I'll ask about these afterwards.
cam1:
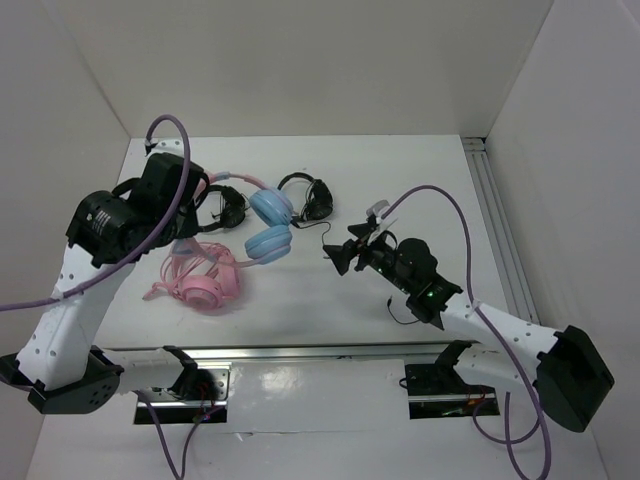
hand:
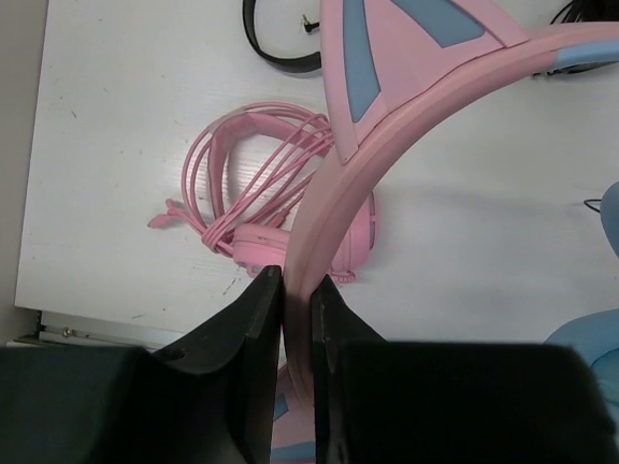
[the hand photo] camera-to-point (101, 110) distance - 496 mm
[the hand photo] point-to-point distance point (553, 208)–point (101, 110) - 534 mm
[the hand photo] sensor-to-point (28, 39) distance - 480 mm
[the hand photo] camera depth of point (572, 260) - 468 mm
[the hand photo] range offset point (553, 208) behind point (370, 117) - 357 mm
